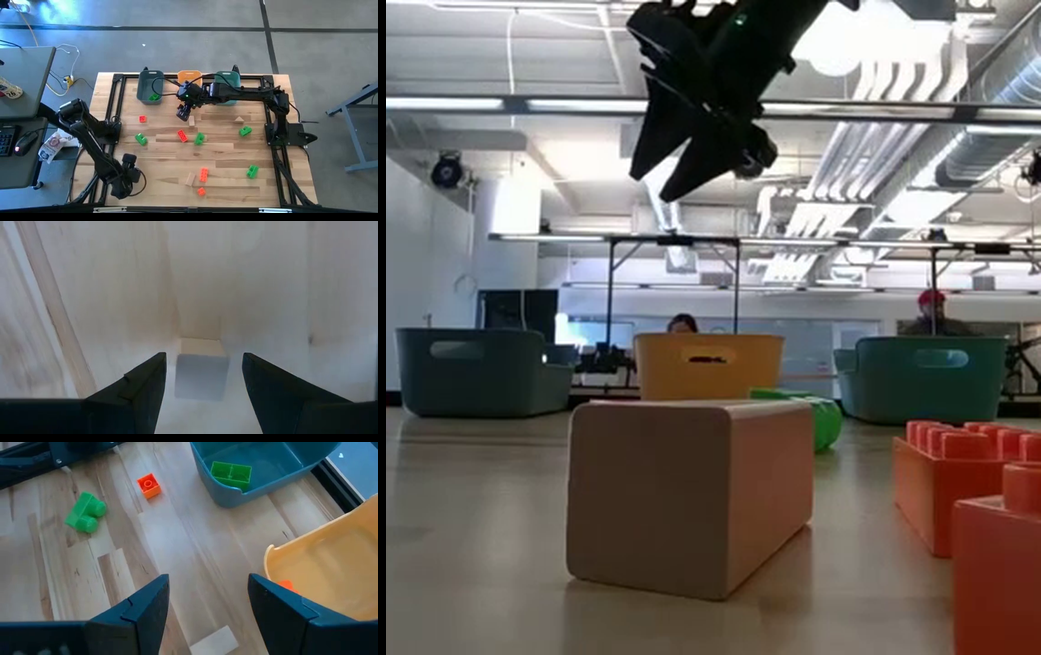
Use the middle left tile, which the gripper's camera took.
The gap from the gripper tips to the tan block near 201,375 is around one centimetre.
